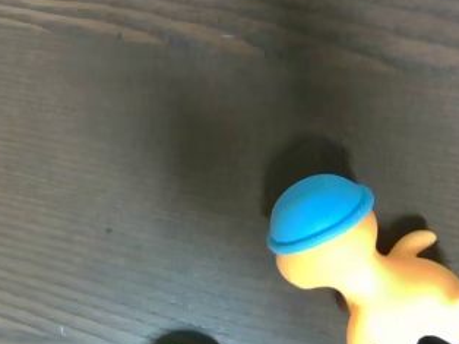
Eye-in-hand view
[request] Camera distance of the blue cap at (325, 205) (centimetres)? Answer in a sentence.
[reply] It's about 21.3 centimeters away.
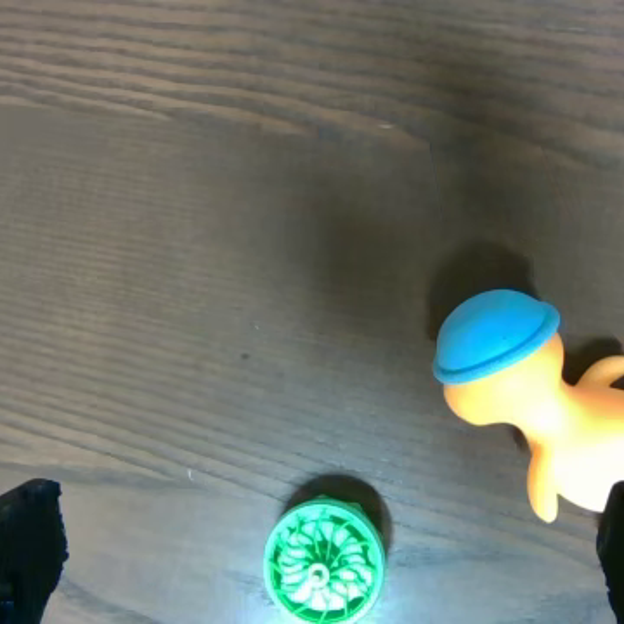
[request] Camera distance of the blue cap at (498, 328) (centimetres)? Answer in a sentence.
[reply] It's about 21.3 centimeters away.
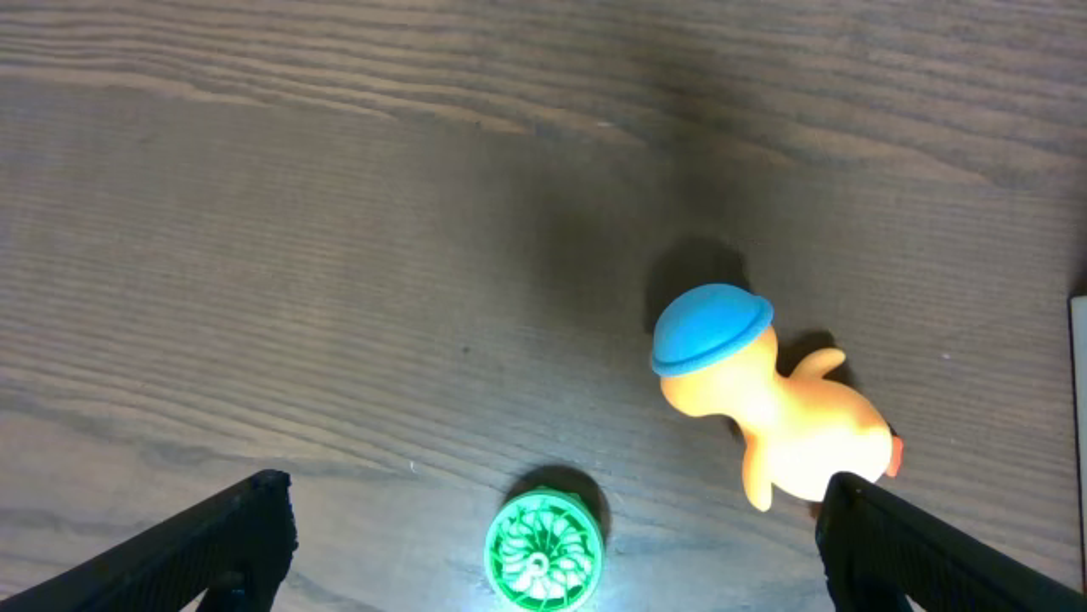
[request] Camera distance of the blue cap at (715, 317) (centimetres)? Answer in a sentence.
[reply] It's about 21.4 centimeters away.
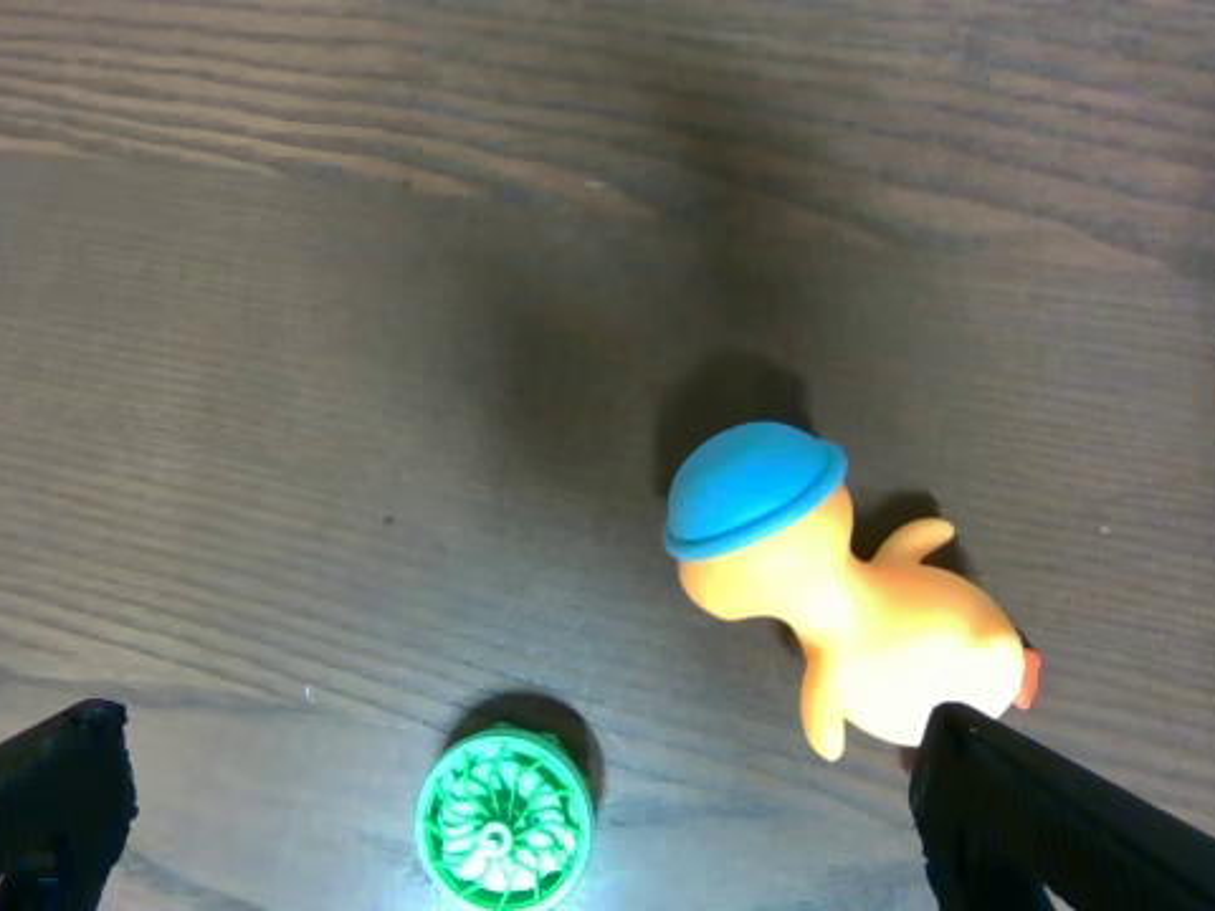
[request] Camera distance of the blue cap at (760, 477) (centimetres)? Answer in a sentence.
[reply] It's about 21.3 centimeters away.
